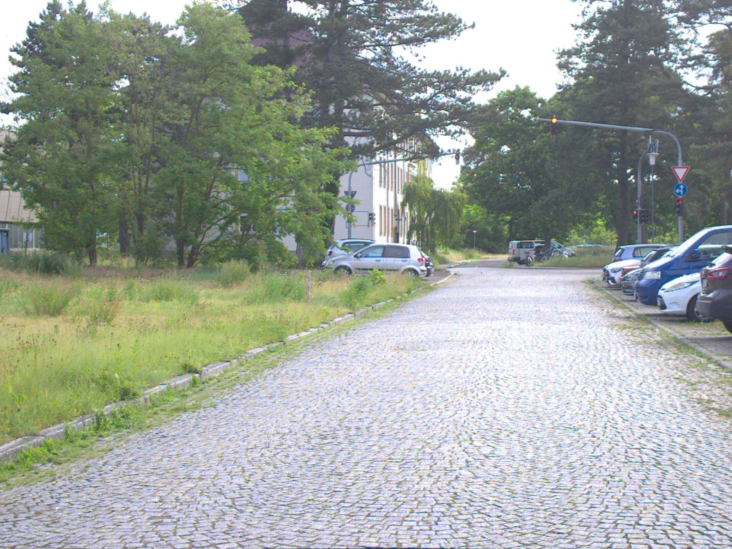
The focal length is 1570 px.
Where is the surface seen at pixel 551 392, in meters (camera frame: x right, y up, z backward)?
(1.81, -1.14, -15.33)

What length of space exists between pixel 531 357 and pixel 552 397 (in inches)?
212

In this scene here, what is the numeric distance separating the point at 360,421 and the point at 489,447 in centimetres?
228

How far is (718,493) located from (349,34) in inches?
2544

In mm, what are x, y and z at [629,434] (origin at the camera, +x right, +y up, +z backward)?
(2030, -1226, -12080)

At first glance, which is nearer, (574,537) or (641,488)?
(574,537)

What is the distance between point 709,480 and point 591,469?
2.57 ft

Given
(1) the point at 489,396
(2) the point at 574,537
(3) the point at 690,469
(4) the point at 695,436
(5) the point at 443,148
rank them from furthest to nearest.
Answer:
1. (5) the point at 443,148
2. (1) the point at 489,396
3. (4) the point at 695,436
4. (3) the point at 690,469
5. (2) the point at 574,537

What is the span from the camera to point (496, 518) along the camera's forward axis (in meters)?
8.33

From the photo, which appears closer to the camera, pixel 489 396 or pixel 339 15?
pixel 489 396

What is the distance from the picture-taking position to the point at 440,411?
44.3ft

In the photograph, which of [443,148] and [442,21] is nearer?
[443,148]

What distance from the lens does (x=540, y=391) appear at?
50.2ft

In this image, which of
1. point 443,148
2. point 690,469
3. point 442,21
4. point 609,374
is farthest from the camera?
point 442,21

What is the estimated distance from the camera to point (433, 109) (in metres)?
78.1

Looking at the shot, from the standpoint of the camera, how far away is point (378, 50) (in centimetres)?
7973

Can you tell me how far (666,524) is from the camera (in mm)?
8152

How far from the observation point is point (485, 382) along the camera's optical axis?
53.6 feet

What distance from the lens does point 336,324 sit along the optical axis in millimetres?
28835

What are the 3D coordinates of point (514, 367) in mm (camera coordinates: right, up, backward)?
(1733, -1078, -18361)

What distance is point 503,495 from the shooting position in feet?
29.6

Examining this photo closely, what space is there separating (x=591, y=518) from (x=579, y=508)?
0.18 metres

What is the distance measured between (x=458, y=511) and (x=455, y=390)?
23.8 ft
